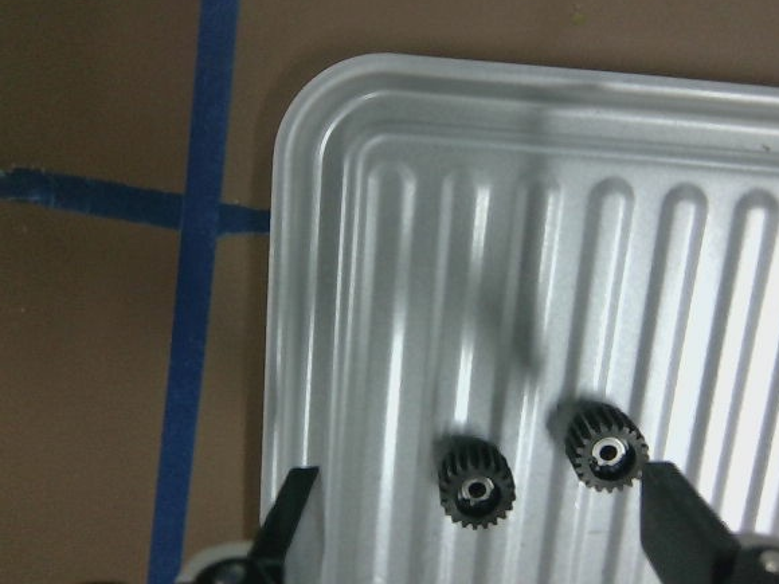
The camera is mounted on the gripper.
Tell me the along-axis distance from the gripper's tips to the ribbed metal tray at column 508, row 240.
2.0 centimetres
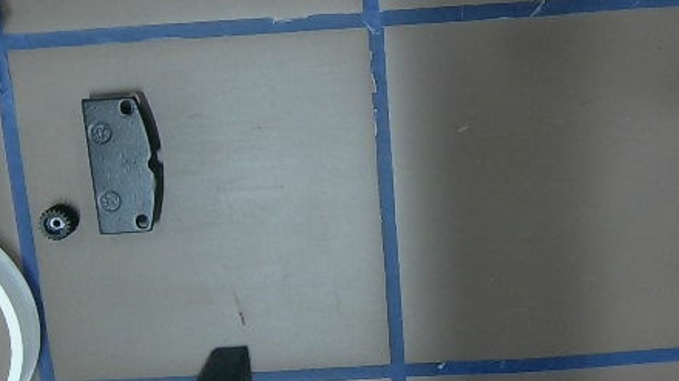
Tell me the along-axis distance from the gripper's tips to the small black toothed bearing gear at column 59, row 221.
30.0 centimetres
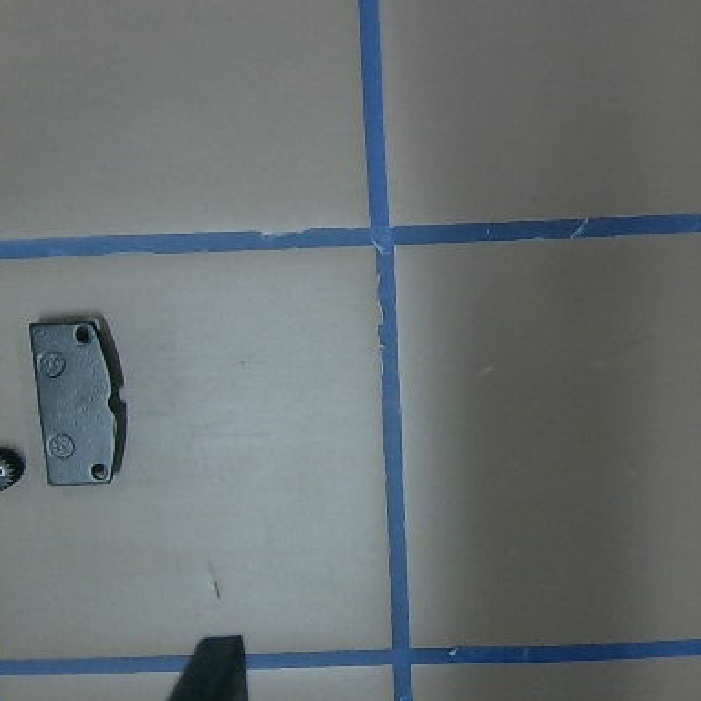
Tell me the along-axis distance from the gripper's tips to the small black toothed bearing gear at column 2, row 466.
29.2 centimetres
